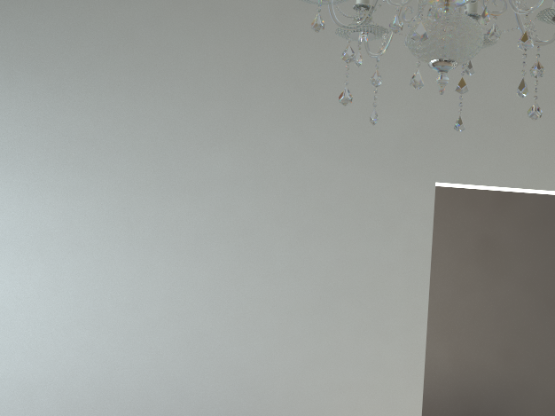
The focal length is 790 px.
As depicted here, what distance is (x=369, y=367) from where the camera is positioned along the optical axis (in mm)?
3545

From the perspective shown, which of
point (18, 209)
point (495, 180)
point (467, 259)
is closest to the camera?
point (18, 209)

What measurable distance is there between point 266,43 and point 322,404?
1.65 meters

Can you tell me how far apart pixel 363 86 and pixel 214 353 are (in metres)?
1.39

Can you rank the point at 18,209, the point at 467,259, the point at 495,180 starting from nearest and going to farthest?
1. the point at 18,209
2. the point at 495,180
3. the point at 467,259

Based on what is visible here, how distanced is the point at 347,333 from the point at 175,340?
771 mm

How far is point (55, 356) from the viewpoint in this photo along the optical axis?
3397 millimetres

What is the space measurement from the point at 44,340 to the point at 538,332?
11.1 feet

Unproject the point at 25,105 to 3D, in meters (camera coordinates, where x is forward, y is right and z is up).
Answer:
(3.48, -1.12, 0.45)

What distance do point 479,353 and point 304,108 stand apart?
2.49 metres

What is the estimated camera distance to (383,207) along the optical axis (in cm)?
361

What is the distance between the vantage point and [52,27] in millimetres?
3521

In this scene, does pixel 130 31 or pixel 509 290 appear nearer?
pixel 130 31

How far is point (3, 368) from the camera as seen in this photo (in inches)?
133

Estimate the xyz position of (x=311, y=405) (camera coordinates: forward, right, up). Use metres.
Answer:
(3.50, 0.15, -0.89)

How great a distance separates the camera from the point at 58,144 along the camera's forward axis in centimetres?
348

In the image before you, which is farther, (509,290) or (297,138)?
(509,290)

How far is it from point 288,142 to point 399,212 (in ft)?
1.96

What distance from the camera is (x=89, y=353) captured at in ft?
11.2

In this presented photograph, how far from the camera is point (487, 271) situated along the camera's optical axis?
209 inches

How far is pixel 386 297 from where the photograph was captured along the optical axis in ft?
11.7

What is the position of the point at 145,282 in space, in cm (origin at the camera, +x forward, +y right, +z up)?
(347, -59, -33)
